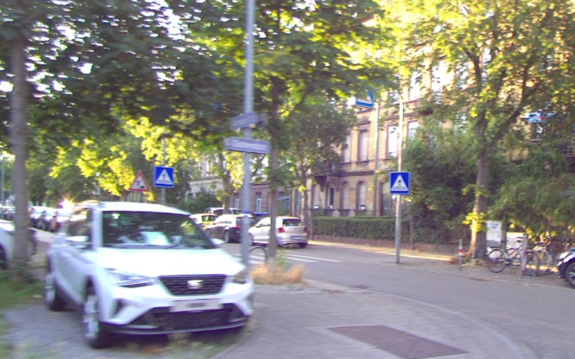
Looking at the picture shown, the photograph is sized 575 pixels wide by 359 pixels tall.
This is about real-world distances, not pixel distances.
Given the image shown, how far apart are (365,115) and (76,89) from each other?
31.2 m

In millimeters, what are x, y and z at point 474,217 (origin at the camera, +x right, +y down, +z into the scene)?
(6401, 1226, 18621)

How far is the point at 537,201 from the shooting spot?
19.4 m

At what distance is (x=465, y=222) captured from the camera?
23.0m

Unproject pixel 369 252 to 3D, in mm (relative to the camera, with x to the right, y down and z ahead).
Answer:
(3229, 2742, 21707)

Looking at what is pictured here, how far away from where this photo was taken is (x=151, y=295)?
19.0 feet

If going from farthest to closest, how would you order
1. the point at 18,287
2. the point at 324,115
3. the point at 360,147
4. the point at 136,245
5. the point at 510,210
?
the point at 360,147, the point at 324,115, the point at 510,210, the point at 18,287, the point at 136,245

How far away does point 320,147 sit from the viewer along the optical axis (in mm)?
28875

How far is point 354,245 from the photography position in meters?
25.0

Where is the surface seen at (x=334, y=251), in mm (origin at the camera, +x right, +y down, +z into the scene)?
(1910, 2770, 22376)

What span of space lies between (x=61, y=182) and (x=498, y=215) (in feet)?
231

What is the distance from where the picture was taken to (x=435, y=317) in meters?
8.47

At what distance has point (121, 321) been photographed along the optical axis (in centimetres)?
576

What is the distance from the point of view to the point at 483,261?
16551 mm

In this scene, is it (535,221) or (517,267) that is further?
(535,221)

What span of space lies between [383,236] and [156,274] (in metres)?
22.4

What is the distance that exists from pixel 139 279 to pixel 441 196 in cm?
1973

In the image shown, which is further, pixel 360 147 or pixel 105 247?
pixel 360 147

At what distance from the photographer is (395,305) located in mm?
9277

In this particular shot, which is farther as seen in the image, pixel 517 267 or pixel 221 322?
pixel 517 267

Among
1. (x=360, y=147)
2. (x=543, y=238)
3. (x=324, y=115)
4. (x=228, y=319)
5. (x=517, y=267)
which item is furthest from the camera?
(x=360, y=147)

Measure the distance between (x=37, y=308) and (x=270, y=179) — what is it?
19.3 feet

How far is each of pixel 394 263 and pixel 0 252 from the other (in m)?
11.2
